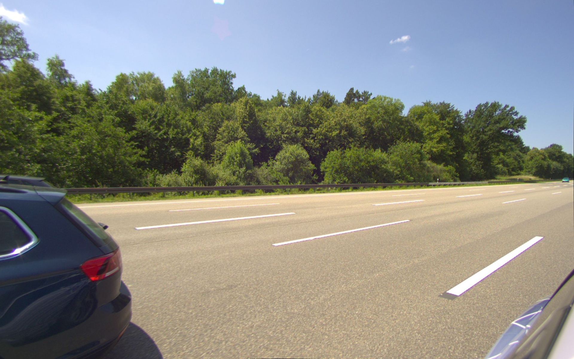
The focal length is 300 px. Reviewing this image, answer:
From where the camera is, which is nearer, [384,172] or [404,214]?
[404,214]

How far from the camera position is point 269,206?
14.7 m

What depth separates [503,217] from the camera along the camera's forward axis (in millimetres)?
11051

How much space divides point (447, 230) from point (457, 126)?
3228 inches

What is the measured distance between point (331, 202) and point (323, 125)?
110 ft

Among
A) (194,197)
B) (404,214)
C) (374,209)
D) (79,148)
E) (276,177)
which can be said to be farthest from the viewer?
(276,177)

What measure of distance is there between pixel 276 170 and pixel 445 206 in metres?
19.5

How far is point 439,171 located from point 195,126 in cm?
4580

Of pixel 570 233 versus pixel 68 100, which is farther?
pixel 68 100

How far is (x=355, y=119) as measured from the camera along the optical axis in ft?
182

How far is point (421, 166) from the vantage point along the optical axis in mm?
52108

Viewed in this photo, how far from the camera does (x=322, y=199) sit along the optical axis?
62.7 feet

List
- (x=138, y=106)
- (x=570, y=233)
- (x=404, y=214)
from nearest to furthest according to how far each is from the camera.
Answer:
1. (x=570, y=233)
2. (x=404, y=214)
3. (x=138, y=106)

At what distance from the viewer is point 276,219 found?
34.0ft

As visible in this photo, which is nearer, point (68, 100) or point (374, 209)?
point (374, 209)

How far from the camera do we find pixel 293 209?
13471 millimetres

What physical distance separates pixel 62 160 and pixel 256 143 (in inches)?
998

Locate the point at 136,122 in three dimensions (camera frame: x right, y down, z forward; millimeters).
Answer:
(-16150, -5693, 32716)

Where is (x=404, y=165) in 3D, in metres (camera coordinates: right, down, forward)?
(19.96, -1.62, 48.72)

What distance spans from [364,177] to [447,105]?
54.8 metres

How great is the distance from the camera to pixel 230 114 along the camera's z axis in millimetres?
44554

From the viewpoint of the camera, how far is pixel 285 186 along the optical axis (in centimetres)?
2535

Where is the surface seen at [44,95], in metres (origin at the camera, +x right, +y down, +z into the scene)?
(-23.11, -7.46, 28.70)
